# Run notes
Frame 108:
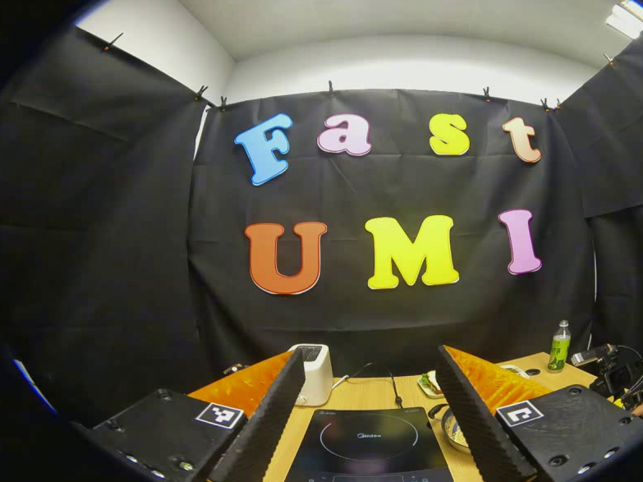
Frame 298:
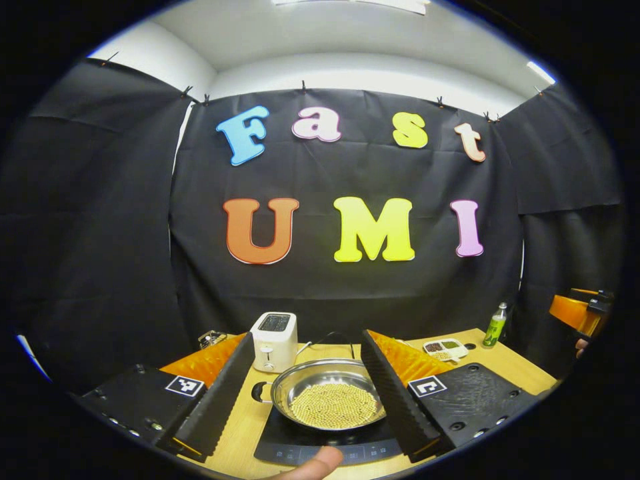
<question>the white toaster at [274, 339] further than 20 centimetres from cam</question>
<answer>Yes</answer>
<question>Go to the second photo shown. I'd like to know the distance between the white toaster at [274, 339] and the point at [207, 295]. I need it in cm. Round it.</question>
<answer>48</answer>
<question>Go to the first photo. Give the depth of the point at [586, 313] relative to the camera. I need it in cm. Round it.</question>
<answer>63</answer>
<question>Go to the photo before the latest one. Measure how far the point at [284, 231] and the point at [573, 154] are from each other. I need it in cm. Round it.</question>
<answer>153</answer>
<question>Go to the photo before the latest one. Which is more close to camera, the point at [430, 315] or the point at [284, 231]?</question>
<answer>point at [430, 315]</answer>
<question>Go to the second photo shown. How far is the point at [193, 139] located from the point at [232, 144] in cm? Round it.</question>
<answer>25</answer>
